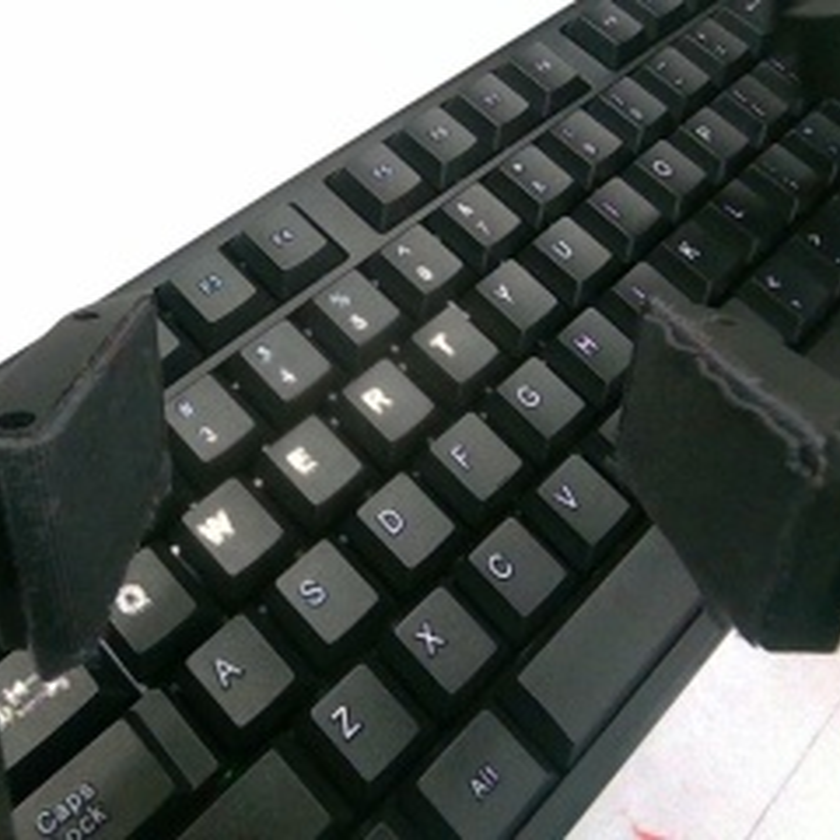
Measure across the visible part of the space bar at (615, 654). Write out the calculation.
Physical size: about 1.5 cm
Endpoints: (574, 618), (642, 678)
Size in the image = sqrt((642 - 574)^2 + (678 - 618)^2) = 91 px
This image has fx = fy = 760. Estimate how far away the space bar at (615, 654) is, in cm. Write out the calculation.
Depth = focal length * physical size / size in the image = 760 * 1.5 / 91 = 12.5 cm
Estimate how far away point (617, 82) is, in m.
0.188
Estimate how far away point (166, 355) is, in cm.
14.3
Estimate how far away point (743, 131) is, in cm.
19.0
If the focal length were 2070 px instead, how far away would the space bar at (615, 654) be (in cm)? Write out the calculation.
Depth = focal length * physical size / size in the image = 2070 * 1.5 / 91 = 34.1 cm
